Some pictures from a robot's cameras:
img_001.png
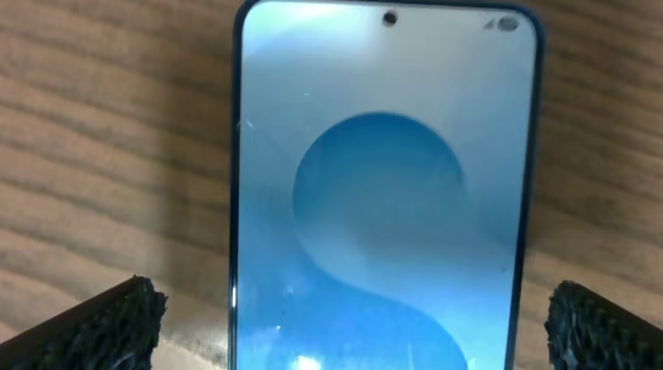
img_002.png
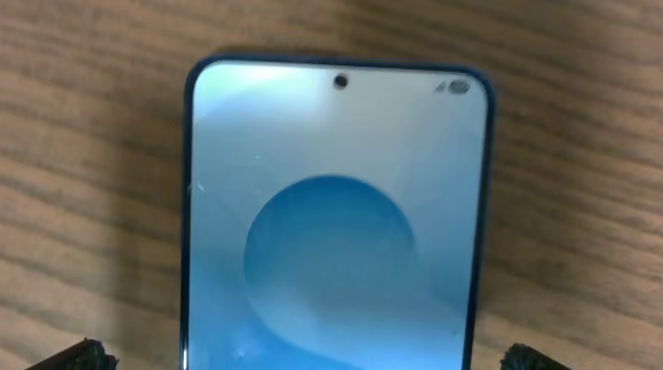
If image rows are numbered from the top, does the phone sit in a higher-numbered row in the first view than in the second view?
no
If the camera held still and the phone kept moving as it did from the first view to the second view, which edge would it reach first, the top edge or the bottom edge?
the bottom edge
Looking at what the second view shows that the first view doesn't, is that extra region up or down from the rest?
up
